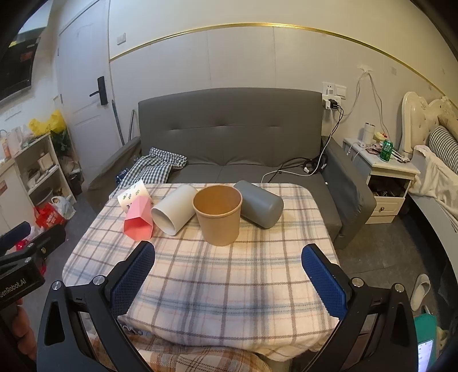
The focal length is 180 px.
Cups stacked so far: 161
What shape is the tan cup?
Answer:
tapered cylinder
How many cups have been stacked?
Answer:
161 cups
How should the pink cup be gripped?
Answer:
gently, around its sides
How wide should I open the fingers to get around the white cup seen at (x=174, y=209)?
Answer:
6.8cm.
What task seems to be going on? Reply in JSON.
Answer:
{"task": "picking up or arranging cups on a table"}
